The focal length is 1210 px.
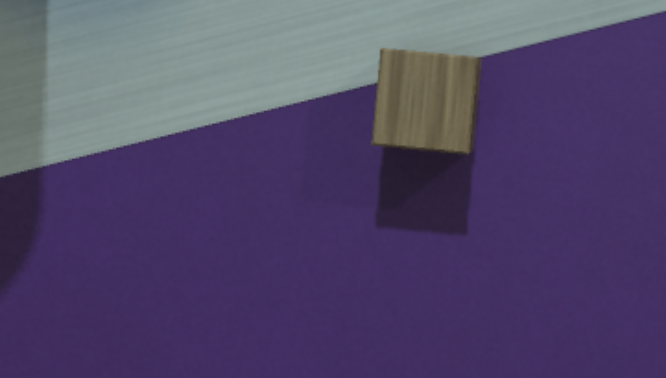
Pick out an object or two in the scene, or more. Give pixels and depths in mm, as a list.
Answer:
- cube (427,100): 294 mm

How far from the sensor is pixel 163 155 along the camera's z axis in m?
0.331

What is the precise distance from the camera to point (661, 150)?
309 millimetres

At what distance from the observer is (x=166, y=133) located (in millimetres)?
330

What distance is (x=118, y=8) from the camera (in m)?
0.330

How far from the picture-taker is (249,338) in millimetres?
332

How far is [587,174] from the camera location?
1.028ft
